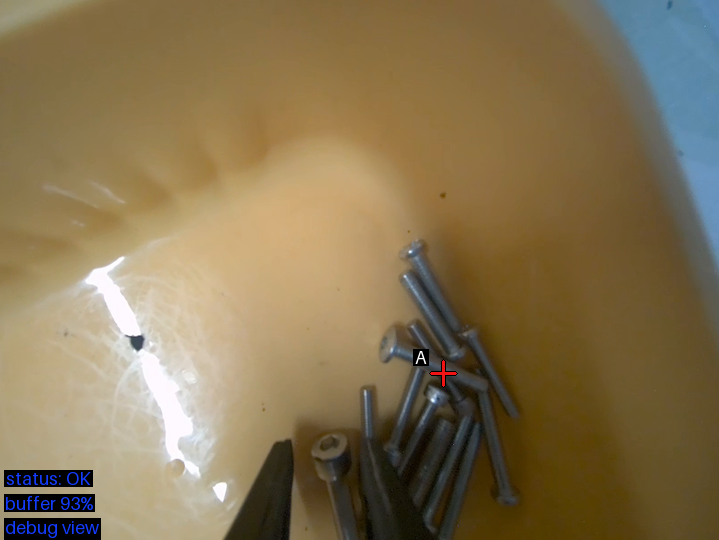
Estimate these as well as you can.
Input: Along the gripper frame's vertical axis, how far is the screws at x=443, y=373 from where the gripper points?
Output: 0.015 metres up in the wrist view.
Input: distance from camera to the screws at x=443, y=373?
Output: I'd say 0.104 metres.
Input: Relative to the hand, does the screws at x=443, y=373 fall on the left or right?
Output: Right, judging by the image.
